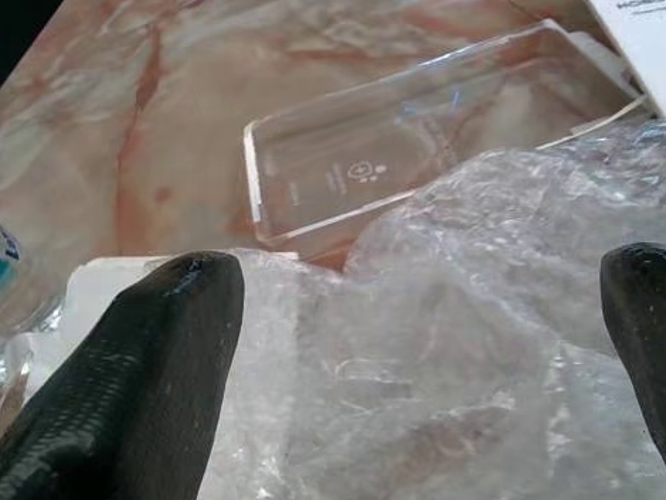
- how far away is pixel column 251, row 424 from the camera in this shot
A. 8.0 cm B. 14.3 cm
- B
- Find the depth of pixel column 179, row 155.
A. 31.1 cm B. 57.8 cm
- A
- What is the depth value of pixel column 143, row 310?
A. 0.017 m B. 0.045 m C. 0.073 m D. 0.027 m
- C
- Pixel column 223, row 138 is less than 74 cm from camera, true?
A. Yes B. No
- A
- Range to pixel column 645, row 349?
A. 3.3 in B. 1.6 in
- A
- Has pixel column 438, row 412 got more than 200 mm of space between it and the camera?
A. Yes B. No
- B
